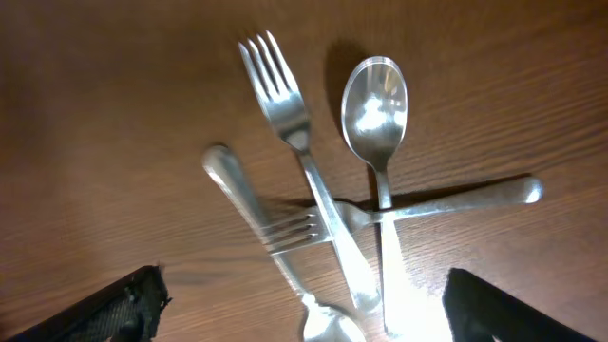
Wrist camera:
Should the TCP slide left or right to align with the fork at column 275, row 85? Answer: For alignment with the fork at column 275, row 85, the direction of travel is left.
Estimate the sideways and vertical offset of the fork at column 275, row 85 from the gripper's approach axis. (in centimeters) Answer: To center the fork at column 275, row 85 on the tool axis, the gripper moves 1.7 centimeters left and 3.8 centimeters up.
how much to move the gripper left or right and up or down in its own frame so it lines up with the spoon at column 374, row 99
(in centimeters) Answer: Aligning the claw with the spoon at column 374, row 99 in the gripper frame takes 4.7 centimeters right and 3.0 centimeters up.
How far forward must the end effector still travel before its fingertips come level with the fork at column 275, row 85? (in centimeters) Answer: Along where the gripper points, the separation between its tips and the fork at column 275, row 85 is 13.1 centimeters.
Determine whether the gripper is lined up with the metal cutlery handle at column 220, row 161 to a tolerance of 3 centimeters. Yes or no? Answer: No
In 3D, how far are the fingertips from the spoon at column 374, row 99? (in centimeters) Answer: The gap from the gripper tips to the spoon at column 374, row 99 is around 14.2 centimeters.
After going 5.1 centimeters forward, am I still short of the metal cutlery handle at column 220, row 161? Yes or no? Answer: Yes
